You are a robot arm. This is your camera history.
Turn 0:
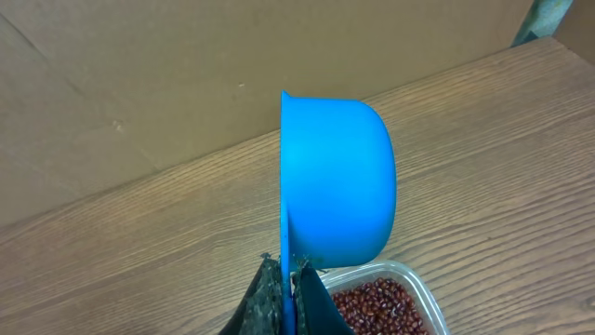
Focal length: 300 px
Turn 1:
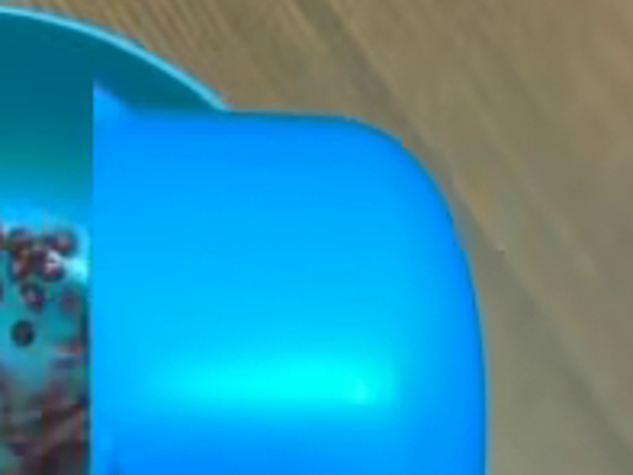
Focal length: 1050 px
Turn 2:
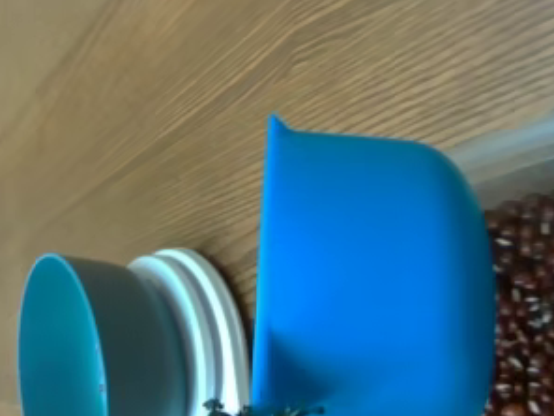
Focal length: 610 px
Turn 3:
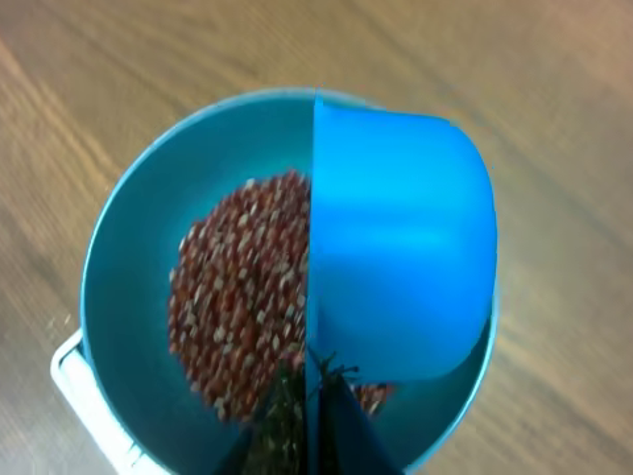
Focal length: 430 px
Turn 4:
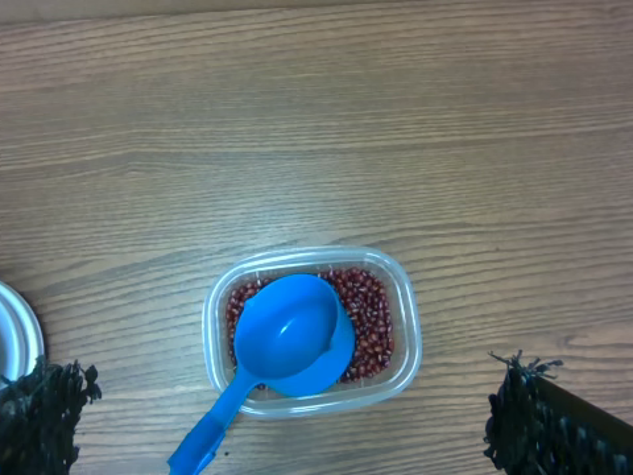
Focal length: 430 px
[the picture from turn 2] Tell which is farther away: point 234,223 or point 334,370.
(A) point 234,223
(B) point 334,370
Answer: A
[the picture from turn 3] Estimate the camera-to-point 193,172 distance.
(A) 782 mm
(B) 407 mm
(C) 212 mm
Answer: C
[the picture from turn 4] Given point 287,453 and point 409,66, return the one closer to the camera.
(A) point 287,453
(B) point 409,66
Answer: A
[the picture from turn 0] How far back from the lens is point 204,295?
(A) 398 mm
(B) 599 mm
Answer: A
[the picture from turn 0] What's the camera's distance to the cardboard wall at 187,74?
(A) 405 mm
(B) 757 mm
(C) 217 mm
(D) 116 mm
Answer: A
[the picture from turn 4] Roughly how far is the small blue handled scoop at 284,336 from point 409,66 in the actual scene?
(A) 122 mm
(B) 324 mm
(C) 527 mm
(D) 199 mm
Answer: B
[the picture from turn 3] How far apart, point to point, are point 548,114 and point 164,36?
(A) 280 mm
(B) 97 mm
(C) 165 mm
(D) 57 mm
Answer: A
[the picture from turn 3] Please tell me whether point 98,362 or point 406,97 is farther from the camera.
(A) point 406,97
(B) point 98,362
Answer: A
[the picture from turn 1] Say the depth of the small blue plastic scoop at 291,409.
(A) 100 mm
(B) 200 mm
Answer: A
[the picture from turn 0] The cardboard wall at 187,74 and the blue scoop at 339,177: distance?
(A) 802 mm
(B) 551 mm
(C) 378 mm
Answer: C
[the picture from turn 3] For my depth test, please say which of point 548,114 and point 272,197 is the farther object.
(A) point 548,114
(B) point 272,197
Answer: A
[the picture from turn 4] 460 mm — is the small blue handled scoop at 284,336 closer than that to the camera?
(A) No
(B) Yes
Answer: B
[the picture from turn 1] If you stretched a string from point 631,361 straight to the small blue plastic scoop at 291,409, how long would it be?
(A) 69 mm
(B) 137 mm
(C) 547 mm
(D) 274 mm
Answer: D
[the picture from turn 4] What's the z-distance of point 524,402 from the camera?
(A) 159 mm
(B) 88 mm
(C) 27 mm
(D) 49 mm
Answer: B
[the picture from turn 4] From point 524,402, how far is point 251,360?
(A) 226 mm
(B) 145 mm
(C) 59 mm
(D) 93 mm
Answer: A
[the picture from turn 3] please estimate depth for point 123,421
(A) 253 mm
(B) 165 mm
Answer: B
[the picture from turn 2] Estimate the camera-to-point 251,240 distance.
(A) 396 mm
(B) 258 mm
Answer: A
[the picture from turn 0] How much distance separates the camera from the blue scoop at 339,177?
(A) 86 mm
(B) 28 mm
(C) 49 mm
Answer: A
